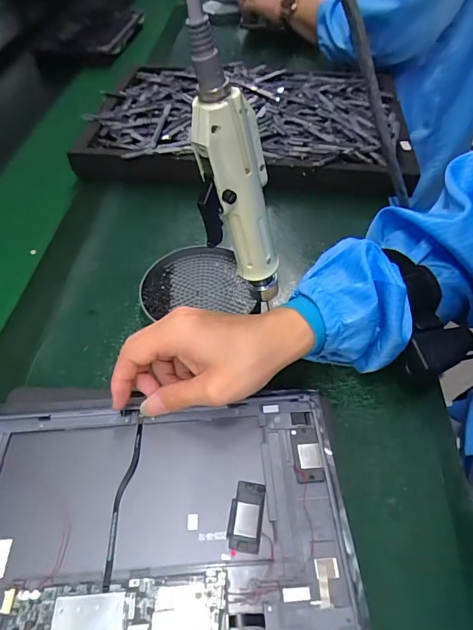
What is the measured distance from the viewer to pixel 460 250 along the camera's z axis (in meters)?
0.323

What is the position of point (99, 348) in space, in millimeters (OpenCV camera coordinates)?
(-124, 30, 376)

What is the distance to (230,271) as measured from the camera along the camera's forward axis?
420mm

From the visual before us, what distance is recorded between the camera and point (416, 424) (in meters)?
0.322

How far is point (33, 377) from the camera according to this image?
355mm

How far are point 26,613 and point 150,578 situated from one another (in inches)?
2.66

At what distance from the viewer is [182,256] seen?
431mm

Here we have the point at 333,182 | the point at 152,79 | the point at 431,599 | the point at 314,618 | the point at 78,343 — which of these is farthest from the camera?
the point at 152,79

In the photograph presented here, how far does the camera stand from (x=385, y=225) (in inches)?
14.34

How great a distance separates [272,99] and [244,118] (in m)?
0.350

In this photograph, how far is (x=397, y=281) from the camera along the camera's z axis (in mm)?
293

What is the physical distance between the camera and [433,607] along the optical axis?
252mm

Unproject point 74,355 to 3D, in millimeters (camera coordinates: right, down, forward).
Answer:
(-145, 37, 371)

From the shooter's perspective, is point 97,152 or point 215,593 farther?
point 97,152

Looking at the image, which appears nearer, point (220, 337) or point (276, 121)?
point (220, 337)

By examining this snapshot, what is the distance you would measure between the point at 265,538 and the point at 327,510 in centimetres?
4.2

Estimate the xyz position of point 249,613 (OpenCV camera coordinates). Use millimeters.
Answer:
(7, 162, 226)

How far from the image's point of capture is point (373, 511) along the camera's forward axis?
284 mm

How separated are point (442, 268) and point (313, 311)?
125mm

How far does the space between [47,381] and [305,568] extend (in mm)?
247

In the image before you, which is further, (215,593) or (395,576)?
(395,576)

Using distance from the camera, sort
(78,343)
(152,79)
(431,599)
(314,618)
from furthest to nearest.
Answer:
(152,79)
(78,343)
(431,599)
(314,618)

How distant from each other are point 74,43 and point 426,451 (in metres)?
0.890
